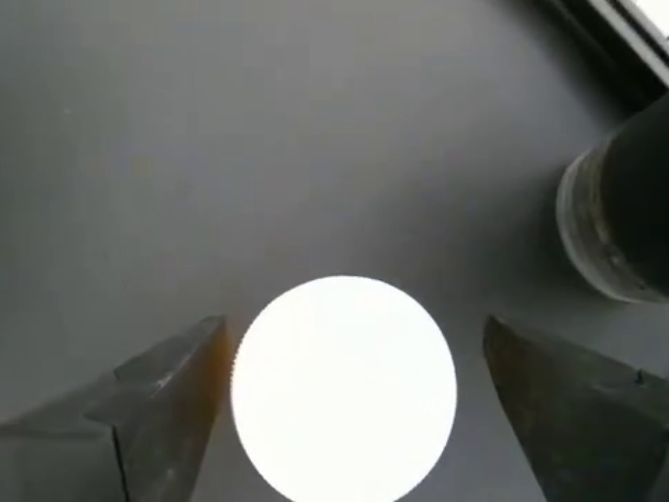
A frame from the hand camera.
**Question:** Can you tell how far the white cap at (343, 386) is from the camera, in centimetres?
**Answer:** 8.4 cm, roughly.

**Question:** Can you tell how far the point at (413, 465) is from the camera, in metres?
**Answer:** Depth: 0.084 m.

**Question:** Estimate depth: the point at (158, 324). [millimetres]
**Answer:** 142 mm or so.

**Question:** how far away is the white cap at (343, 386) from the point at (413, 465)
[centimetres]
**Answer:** Around 1.9 cm, point to point.

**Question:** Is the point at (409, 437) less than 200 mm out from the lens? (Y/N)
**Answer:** Y

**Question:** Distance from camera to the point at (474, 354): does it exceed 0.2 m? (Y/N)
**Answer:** N

